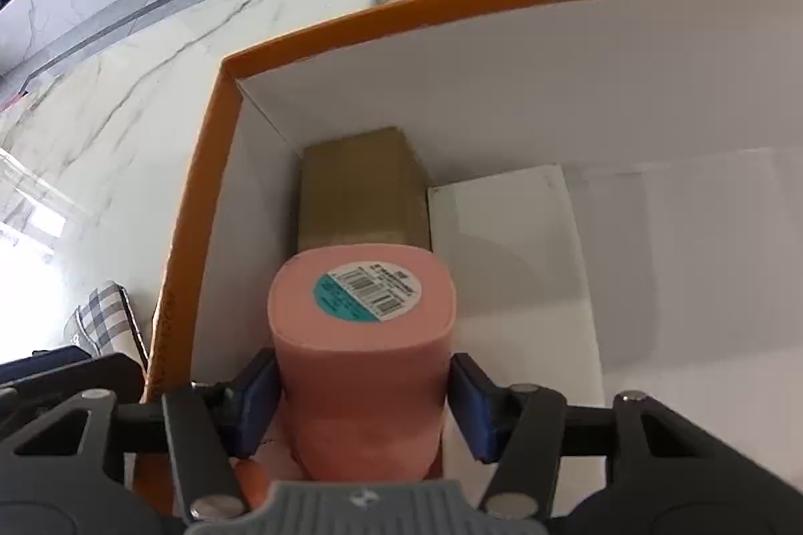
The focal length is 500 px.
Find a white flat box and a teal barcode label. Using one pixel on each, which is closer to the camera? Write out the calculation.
White flat box: pixel (508, 263), depth: about 18.8 cm
Teal barcode label: pixel (367, 292), depth: about 13.4 cm
Compare the depths: 13.4 < 18.8
Closer to the camera: teal barcode label
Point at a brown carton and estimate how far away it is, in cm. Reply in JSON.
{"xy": [361, 190], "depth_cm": 19.0}
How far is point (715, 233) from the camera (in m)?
0.184
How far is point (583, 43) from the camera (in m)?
0.149
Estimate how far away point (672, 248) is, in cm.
19.0
